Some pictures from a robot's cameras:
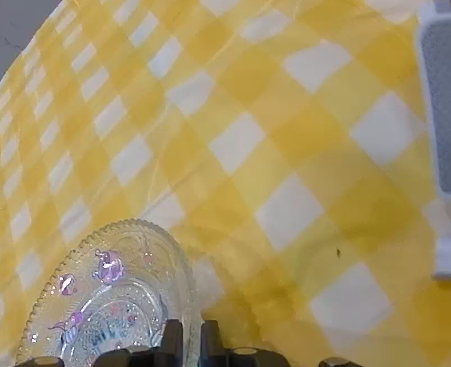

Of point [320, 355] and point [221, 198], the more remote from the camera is point [221, 198].
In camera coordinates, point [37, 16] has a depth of 149 cm.
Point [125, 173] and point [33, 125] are 18 cm apart.
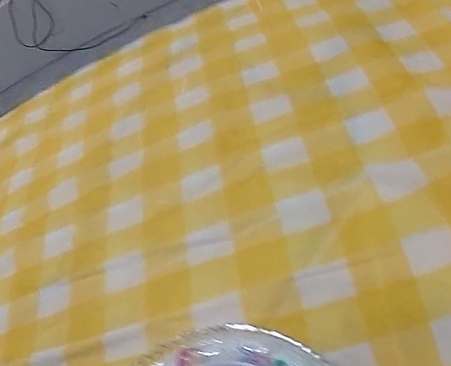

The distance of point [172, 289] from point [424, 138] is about 20 cm.
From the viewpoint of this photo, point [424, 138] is 32 cm away.
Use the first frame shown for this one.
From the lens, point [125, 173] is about 29 cm away.
